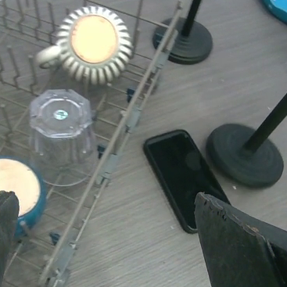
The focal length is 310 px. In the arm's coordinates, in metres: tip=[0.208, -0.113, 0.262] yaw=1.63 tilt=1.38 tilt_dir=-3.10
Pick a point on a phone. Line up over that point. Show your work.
Phone: pixel (185, 177)
Going straight down, the gripper lands at: (93, 276)
Error right in the picture ≈ 0.126 m
Error up in the picture ≈ 0.129 m
Picture right, in the arm's axes = (cos(yaw), sin(yaw)) = (cos(1.63), sin(1.63)) = (-0.059, 0.998)
Picture up, in the arm's axes = (-sin(yaw), cos(yaw)) = (-0.998, -0.059)
Move = error right × picture right + error up × picture up = 0.126 × (-0.059, 0.998) + 0.129 × (-0.998, -0.059) = (-0.136, 0.118) m
Goal = tip + move = (0.208, -0.113) + (-0.136, 0.118) = (0.072, 0.005) m
Distance to move = √((-0.136)² + 0.118²) = 0.180 m
Already lined up (within 0.02 m)? 0.180 ≥ 0.02, so no
